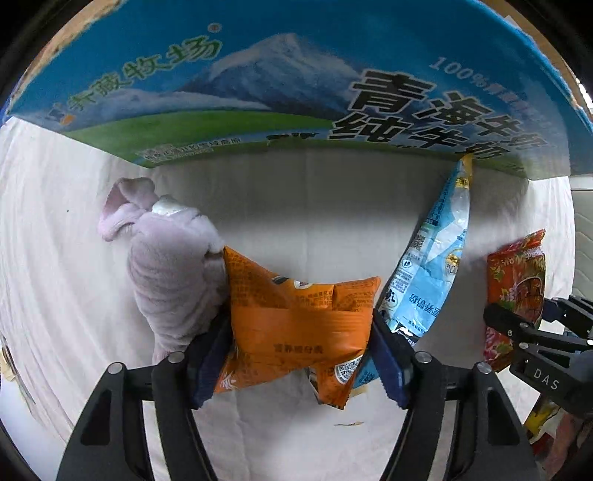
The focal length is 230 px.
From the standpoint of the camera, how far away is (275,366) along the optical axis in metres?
0.085

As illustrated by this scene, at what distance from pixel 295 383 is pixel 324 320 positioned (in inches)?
2.65

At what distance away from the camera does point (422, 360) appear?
2.55 inches

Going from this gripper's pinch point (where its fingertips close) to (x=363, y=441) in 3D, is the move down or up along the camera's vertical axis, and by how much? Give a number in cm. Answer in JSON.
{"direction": "down", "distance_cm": 10.1}

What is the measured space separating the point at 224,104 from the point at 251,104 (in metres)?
0.012

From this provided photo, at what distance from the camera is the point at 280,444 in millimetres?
118

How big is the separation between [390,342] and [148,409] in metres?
0.180

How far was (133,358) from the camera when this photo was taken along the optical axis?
0.383 feet

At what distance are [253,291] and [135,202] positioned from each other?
2.48 inches

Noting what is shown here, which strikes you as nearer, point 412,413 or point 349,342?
point 412,413

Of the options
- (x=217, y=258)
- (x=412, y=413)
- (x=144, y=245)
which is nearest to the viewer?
(x=412, y=413)

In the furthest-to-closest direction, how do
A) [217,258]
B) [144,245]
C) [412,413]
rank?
[217,258] → [144,245] → [412,413]

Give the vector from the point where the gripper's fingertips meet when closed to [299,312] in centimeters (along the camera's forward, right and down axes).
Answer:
(-4.7, 0.1, -1.2)

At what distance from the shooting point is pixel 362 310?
90 mm

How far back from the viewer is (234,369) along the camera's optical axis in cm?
8.8

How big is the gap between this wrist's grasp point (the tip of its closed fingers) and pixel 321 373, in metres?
0.044

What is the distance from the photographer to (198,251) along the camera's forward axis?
78 mm

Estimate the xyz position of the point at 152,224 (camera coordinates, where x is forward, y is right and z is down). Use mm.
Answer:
(68, -51, -10)

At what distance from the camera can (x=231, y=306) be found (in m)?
0.088

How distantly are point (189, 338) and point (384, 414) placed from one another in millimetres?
135

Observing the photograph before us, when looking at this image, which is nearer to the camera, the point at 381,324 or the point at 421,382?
the point at 421,382

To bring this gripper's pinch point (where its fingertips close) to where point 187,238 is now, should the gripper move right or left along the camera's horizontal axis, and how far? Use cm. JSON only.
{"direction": "left", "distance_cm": 3.9}

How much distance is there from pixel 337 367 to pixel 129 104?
0.147 m

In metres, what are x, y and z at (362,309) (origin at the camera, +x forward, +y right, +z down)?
(0.090, 0.027, 0.024)

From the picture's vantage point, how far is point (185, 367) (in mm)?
63

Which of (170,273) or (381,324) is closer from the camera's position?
(170,273)

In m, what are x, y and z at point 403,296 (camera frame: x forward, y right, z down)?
(0.113, 0.057, 0.024)
